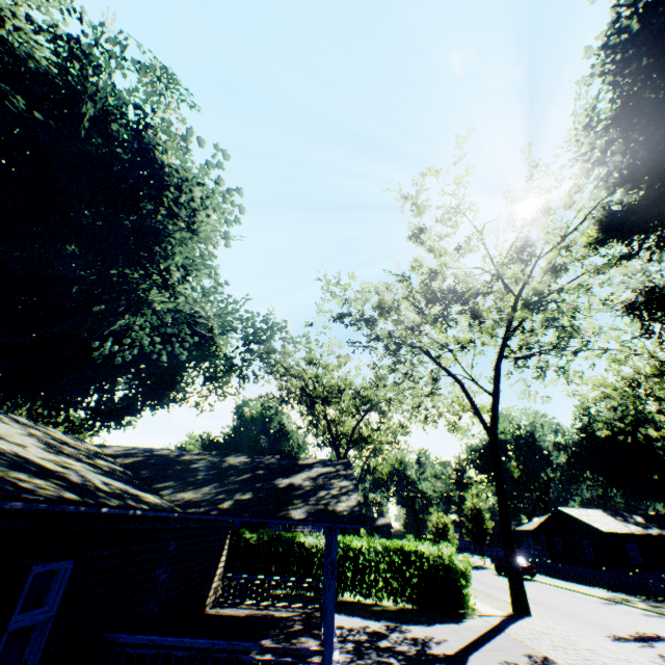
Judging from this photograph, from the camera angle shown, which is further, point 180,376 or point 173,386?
point 180,376

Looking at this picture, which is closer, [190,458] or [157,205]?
[190,458]

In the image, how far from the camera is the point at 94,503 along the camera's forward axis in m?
4.73

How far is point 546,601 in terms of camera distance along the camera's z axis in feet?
70.5

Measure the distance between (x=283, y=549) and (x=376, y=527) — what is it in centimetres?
6190

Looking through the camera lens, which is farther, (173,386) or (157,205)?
(173,386)

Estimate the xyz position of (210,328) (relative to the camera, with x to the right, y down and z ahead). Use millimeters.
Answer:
(-7608, -227, 20719)

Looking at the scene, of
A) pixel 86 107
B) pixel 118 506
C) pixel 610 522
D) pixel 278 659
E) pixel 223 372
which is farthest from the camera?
pixel 610 522

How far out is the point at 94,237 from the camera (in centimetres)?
1709

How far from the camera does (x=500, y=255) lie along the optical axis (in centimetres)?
2216

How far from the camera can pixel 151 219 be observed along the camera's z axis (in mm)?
15586

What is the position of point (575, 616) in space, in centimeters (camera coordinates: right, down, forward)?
(1280, 1500, 1755)

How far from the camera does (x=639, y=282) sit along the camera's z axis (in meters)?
22.2

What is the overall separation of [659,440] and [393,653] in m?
54.4

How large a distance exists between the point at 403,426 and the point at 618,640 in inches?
916

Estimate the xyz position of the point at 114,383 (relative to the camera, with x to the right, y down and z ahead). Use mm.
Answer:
(-15211, 3594, 23234)

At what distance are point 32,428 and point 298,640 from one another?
10.7 metres

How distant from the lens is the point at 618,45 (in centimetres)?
1323

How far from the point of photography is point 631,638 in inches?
558

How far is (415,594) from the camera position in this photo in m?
16.8

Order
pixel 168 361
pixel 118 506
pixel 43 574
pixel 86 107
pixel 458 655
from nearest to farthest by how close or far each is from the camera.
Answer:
pixel 118 506
pixel 43 574
pixel 458 655
pixel 86 107
pixel 168 361

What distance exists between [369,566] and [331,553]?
1240 cm

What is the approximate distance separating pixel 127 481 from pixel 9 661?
3792 millimetres
